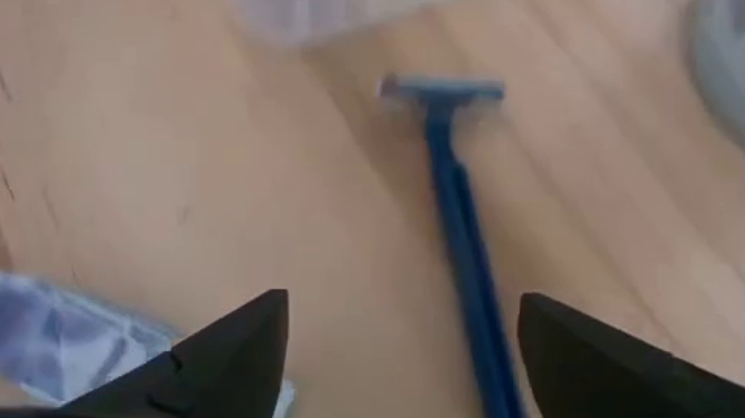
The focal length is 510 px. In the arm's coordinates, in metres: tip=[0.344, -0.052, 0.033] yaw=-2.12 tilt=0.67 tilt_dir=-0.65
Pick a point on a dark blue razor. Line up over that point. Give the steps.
Dark blue razor: at (472, 277)
Where the gripper would land: (389, 331)
Offset right in the image ~ 0.025 m
Offset up in the image ~ 0.015 m
Image right, in the arm's axes = (cos(yaw), sin(yaw)) = (cos(-2.12), sin(-2.12)) = (-0.522, -0.853)
Image up, in the arm's axes = (-sin(yaw), cos(yaw)) = (0.853, -0.522)
Move = offset right * image right + offset up * image up = 0.025 * (-0.522, -0.853) + 0.015 * (0.853, -0.522) = (0.000, -0.029) m
Target = tip + move = (0.344, -0.052) + (0.000, -0.029) = (0.344, -0.081) m
Length of the move = sqrt(0.000**2 + (-0.029)**2) = 0.029 m
Lined up before moving (within 0.02 m)? 0.029 >= 0.02, so no
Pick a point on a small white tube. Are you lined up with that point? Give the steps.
Small white tube: at (20, 328)
Where the gripper would land: (389, 331)
Offset right in the image ~ -0.097 m
Offset up in the image ~ -0.002 m
Image right, in the arm's axes = (cos(yaw), sin(yaw)) = (cos(-2.12), sin(-2.12)) = (-0.522, -0.853)
Image up, in the arm's axes = (-sin(yaw), cos(yaw)) = (0.853, -0.522)
Move = offset right * image right + offset up * image up = -0.097 * (-0.522, -0.853) + (-0.002) * (0.853, -0.522) = (0.049, 0.084) m
Target = tip + move = (0.344, -0.052) + (0.049, 0.084) = (0.393, 0.032) m
Length of the move = sqrt(0.049**2 + 0.084**2) = 0.097 m
Lined up (within 0.02 m)? 0.097 >= 0.02, so no
